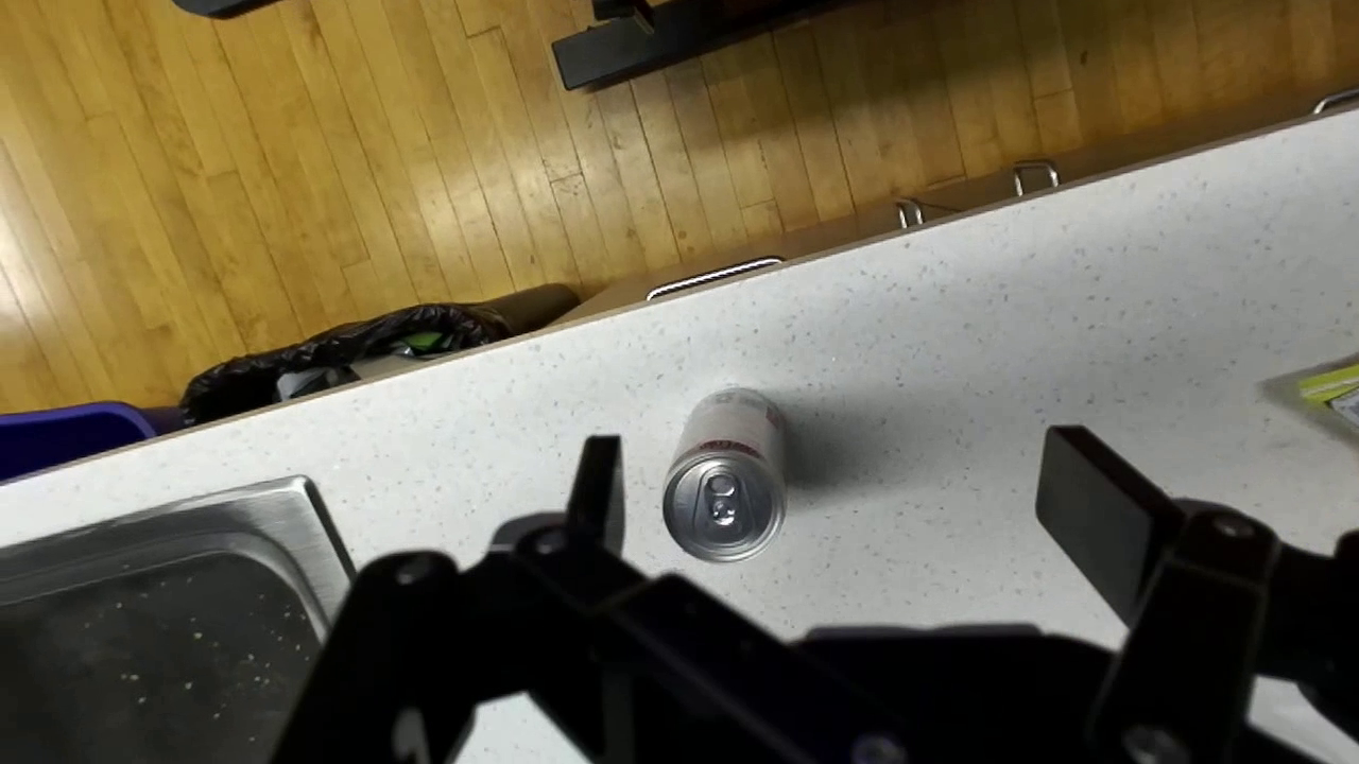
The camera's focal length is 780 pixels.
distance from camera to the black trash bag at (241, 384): 88.4cm.
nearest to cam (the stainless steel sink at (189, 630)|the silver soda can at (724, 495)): The silver soda can.
